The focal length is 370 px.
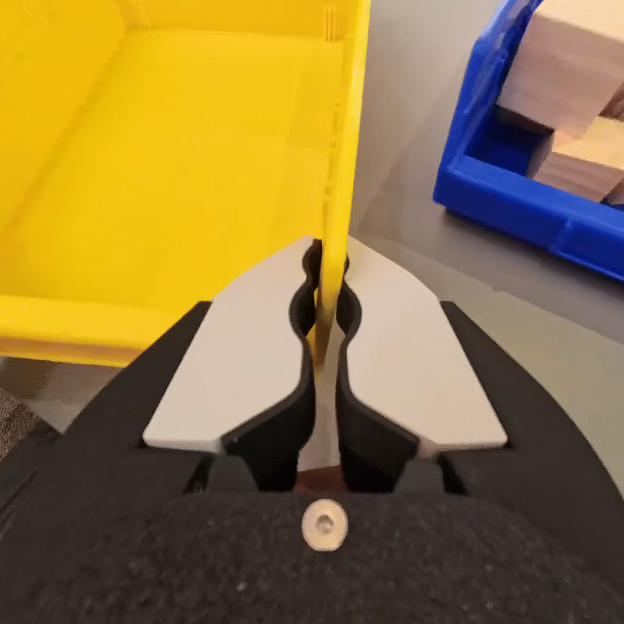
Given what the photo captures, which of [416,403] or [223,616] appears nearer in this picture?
[223,616]

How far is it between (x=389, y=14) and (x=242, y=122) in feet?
0.640

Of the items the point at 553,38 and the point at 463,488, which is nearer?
the point at 463,488

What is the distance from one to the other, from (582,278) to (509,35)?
0.134m

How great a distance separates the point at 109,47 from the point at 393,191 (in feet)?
0.825

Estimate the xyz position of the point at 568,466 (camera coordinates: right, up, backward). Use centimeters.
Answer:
(4.2, -2.5, -6.2)

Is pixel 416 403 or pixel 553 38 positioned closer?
pixel 416 403

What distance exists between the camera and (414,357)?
0.080 metres

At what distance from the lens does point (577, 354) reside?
0.604ft

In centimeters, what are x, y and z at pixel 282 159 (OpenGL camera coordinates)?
(-1.8, 10.1, -23.4)

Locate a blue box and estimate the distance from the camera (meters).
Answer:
(556, 204), 0.161 meters

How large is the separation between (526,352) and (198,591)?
0.184 meters

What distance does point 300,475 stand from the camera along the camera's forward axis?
167 millimetres

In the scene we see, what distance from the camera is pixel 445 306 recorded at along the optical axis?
0.093 meters

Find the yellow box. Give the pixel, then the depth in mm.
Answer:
(150,137), 246 mm

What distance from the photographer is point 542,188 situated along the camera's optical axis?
0.165m

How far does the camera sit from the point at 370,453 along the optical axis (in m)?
0.076

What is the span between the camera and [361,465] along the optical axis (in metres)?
0.163

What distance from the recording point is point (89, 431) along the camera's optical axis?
69 mm
